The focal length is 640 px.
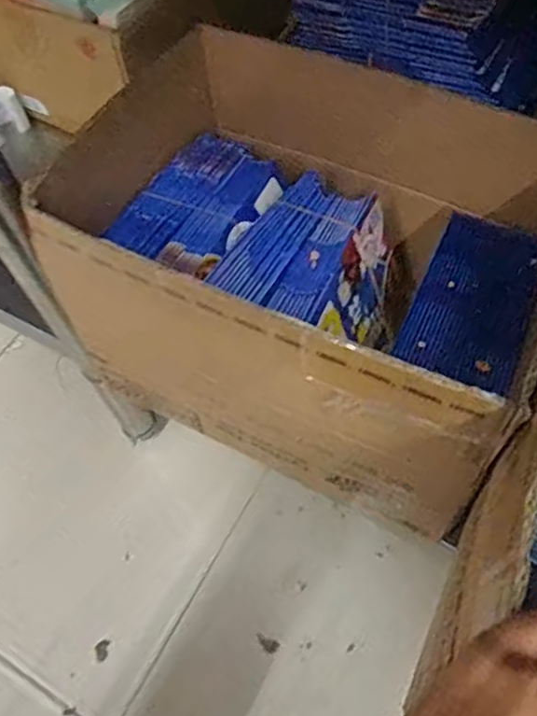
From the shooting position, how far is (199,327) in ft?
1.417

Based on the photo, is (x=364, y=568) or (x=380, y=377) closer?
(x=380, y=377)

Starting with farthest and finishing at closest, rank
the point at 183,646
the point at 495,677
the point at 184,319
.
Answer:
the point at 183,646, the point at 184,319, the point at 495,677

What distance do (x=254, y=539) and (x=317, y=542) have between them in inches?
2.73

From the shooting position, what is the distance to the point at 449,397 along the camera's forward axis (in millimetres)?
353

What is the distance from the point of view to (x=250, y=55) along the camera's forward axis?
62.6 cm

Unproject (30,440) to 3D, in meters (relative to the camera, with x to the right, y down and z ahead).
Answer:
(-0.288, 0.095, 0.826)

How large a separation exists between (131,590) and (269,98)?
0.548 m

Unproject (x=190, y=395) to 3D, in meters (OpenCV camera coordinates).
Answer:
(-0.064, 0.029, 0.552)

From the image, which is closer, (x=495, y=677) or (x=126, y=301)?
(x=495, y=677)

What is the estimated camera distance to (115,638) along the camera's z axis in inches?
28.41

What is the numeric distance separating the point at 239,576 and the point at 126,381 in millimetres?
269

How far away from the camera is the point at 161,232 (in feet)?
1.713

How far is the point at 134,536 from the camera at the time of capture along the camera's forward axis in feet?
2.508

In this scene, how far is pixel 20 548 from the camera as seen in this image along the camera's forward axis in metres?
0.776

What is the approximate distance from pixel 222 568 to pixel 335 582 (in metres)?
0.122

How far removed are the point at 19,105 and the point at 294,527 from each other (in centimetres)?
61.2

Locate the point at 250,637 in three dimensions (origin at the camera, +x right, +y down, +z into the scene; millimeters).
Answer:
(-16, 279, 707)

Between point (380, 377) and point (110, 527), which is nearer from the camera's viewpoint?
point (380, 377)

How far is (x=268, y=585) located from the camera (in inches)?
28.59

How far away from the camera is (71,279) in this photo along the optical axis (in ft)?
1.581

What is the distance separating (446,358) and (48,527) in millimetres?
534

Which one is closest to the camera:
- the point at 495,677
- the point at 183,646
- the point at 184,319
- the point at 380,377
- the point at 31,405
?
the point at 495,677
